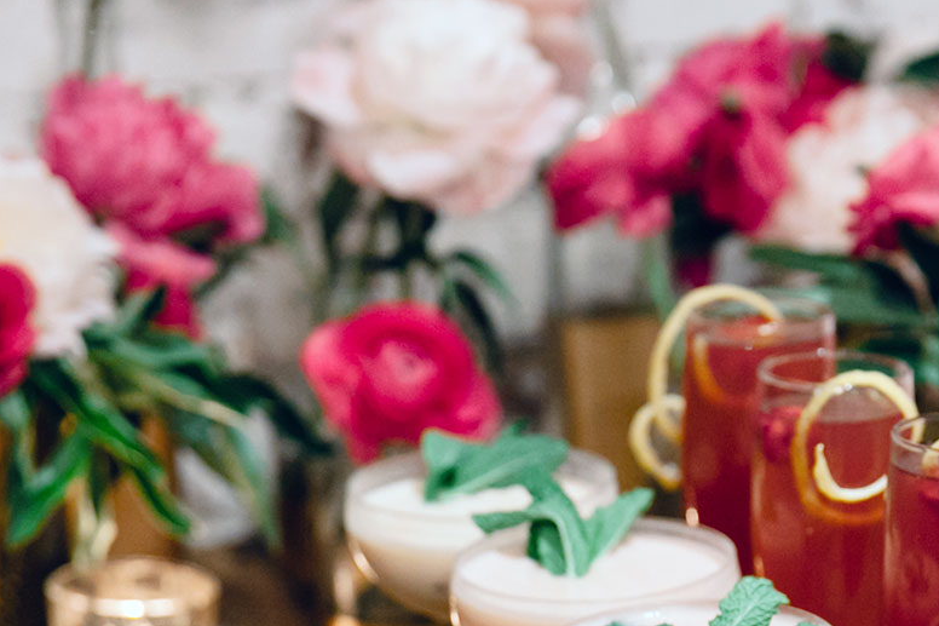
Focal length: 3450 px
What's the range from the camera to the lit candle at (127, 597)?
151 cm
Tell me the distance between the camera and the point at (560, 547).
129 cm
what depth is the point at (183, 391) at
158 cm
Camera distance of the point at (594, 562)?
129 cm
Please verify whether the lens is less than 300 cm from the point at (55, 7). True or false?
True
